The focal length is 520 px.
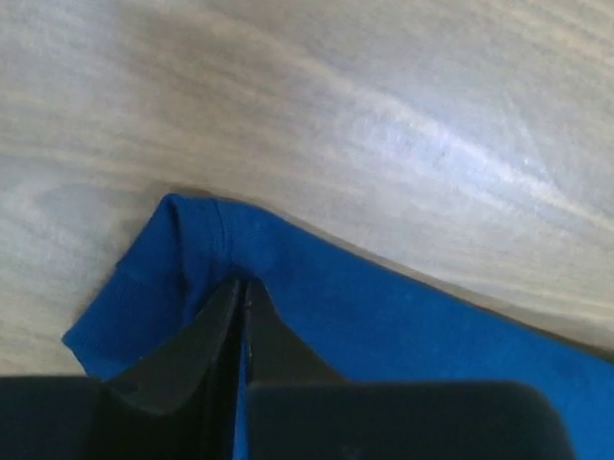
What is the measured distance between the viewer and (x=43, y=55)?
0.122 m

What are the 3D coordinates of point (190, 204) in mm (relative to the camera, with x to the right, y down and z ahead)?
(-32, -7, 139)

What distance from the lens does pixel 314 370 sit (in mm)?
83

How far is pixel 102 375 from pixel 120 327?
1.7 centimetres

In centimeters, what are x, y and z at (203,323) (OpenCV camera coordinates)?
(-2.1, 1.9, 10.5)

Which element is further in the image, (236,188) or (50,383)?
(236,188)

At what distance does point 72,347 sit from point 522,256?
140mm

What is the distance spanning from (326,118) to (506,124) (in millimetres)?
53

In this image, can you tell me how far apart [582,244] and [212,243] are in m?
0.118

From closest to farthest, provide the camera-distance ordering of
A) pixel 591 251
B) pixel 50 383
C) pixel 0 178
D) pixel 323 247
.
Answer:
pixel 50 383 → pixel 0 178 → pixel 323 247 → pixel 591 251

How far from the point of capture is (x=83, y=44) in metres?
0.124

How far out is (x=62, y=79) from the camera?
0.125 metres

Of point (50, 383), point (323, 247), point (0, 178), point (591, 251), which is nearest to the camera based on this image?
point (50, 383)

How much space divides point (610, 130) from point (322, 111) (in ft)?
0.292

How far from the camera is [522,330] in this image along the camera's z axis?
17.6cm

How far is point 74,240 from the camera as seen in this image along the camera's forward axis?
0.138 m

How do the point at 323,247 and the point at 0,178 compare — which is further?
the point at 323,247

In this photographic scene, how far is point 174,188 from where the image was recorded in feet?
0.458

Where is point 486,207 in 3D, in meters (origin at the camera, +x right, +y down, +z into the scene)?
(0.054, -0.007, 0.162)

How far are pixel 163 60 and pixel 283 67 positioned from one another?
0.031m

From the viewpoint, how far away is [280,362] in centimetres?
8.6

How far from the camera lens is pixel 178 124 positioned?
0.442ft
